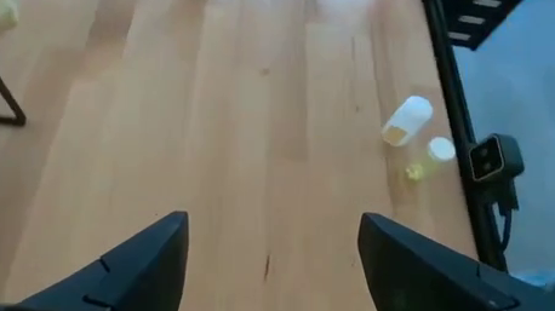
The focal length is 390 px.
Guess how far the point at (80, 156) is from the lens. (Unit: cm) -> 40.0 centimeters
In terms of distance to the camera, which is greater: the point at (99, 78) or the point at (4, 188)? -> the point at (99, 78)
Which of the point at (10, 144) and the point at (520, 246) is the camera farther from? -> the point at (520, 246)
camera to the point at (522, 203) distance pls
(Unit: cm) -> 150.2 centimeters
What's the range from the camera to the point at (305, 275), in cm? -> 39.3 centimeters
